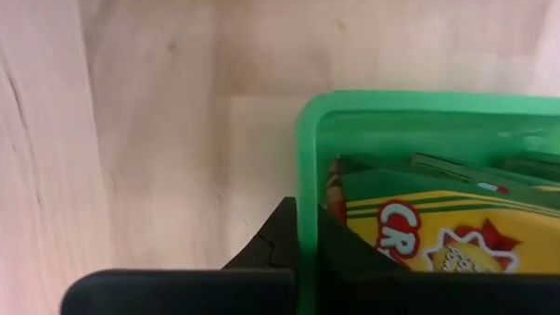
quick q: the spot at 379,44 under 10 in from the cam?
yes

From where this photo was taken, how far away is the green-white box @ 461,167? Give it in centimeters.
~12.8 cm

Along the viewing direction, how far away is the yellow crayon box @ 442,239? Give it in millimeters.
~108 mm

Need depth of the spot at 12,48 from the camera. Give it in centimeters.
~10.1 cm

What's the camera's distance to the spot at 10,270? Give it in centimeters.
~12.0 cm

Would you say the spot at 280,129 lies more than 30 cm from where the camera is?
no

